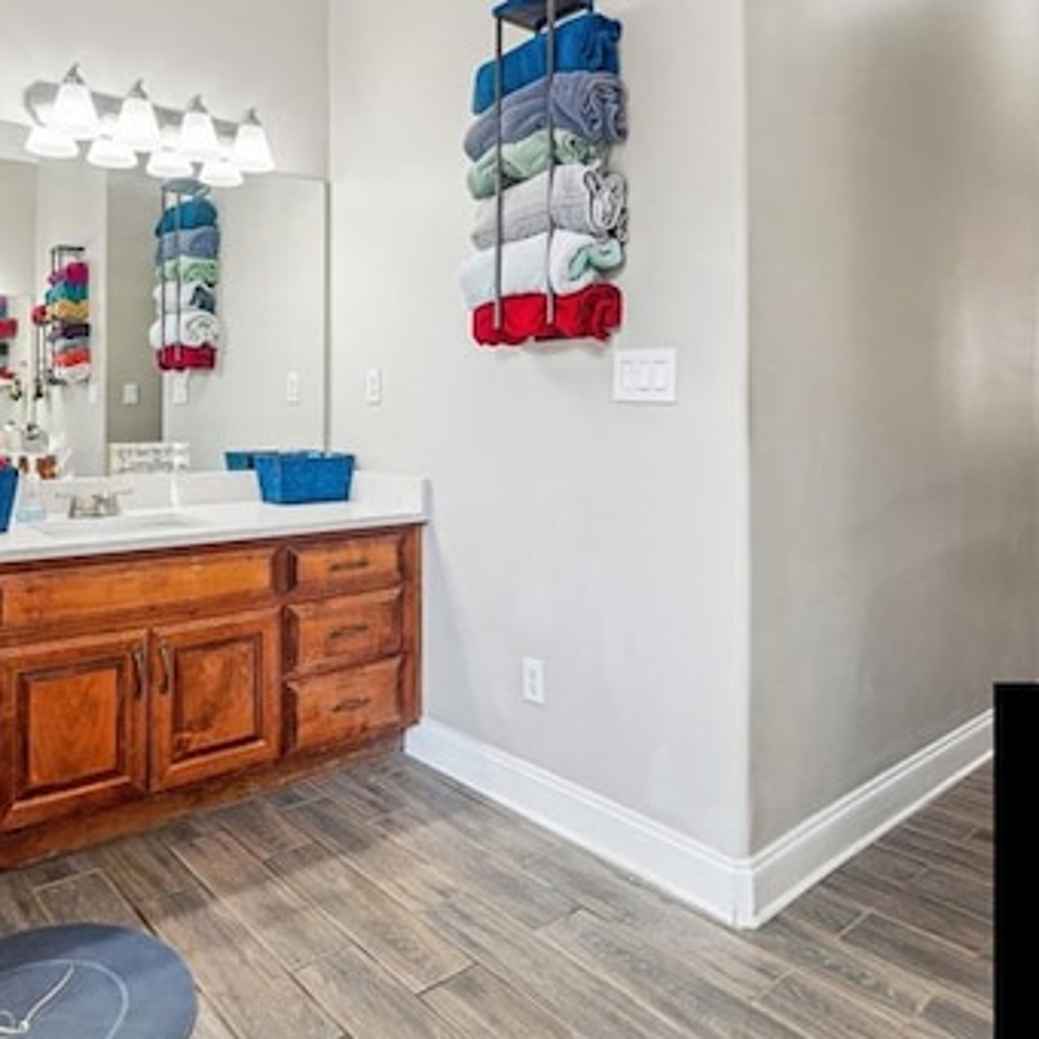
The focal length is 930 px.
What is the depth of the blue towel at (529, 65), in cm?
219.7
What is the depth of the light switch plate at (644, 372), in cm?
217.4
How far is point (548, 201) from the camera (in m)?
2.184
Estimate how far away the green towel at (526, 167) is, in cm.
228.3
